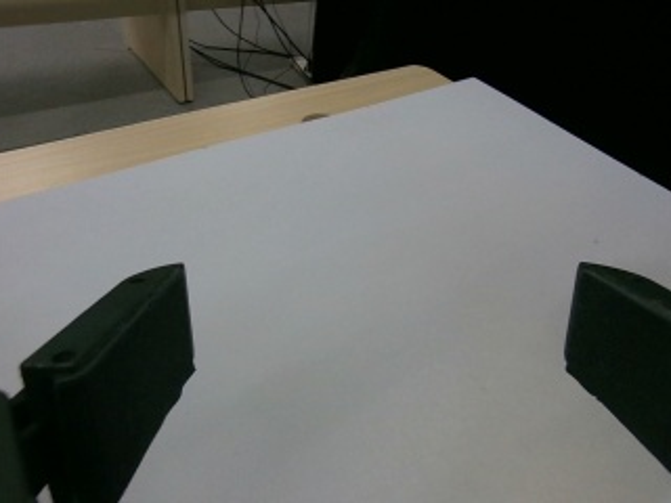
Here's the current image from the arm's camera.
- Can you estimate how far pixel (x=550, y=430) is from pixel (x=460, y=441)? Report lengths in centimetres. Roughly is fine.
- They're about 6 cm apart.
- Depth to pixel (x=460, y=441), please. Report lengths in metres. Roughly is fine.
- I'd say 0.27 m.
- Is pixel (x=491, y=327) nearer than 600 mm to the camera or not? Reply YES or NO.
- YES
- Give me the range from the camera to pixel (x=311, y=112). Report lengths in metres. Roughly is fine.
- That's 0.55 m.
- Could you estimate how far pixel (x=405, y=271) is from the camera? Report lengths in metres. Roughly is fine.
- Roughly 0.36 m from the viewpoint.
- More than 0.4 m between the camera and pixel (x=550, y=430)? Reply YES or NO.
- NO
